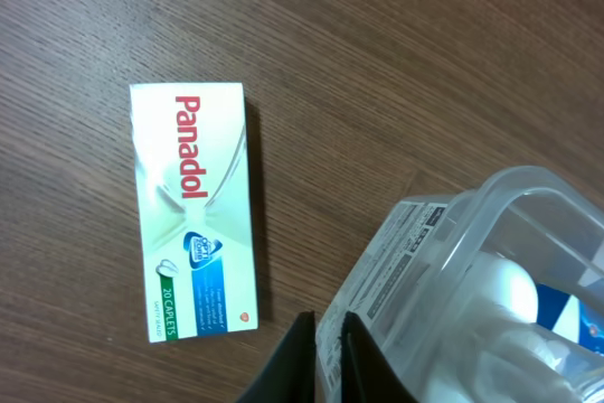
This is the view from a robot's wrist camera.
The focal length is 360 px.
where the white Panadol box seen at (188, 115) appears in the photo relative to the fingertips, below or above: above
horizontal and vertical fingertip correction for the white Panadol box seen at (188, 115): left: 6.6 cm, then up: 3.4 cm
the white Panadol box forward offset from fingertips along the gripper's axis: 9.7 cm
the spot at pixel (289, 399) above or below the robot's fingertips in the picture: below
